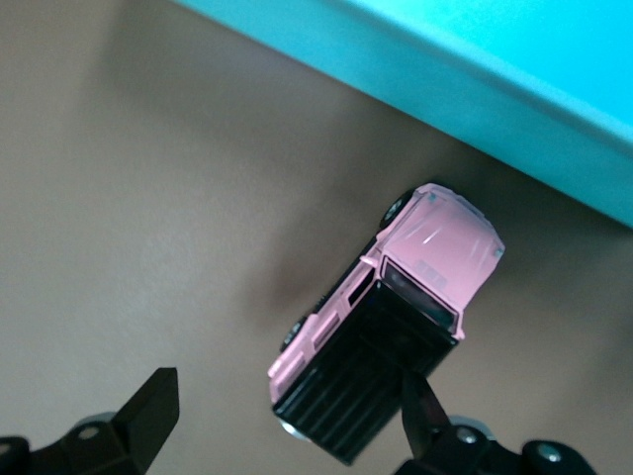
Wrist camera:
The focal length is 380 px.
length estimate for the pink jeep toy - 125 millimetres
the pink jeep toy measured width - 60 millimetres
